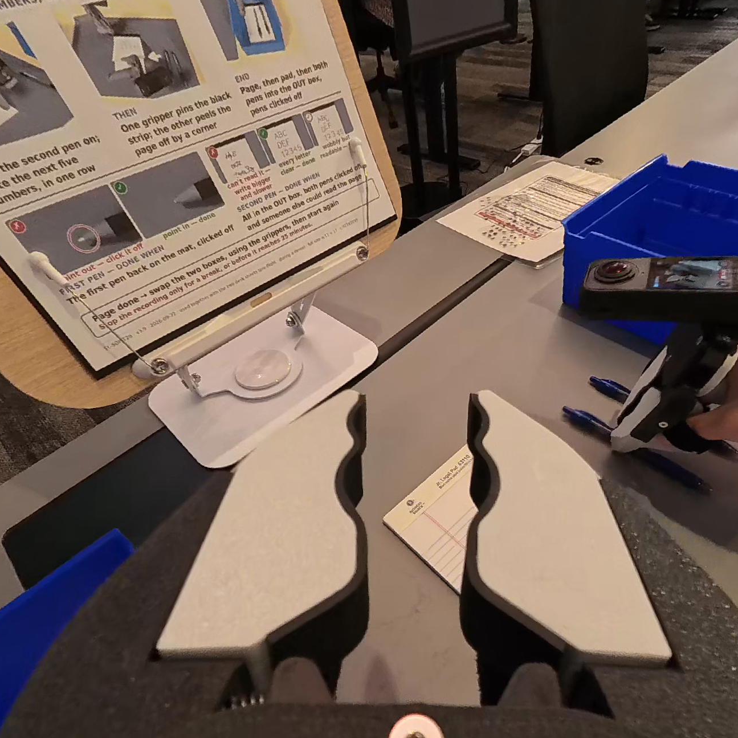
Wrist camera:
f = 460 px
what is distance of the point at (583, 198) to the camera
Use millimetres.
Somewhere near 721mm.
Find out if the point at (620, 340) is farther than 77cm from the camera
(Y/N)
N
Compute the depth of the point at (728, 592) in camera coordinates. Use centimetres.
Roughly 28.0cm.
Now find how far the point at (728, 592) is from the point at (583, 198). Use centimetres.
~61.5cm
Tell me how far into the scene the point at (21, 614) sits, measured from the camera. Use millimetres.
275mm, roughly.
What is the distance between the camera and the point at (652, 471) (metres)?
I'd say 0.361m.
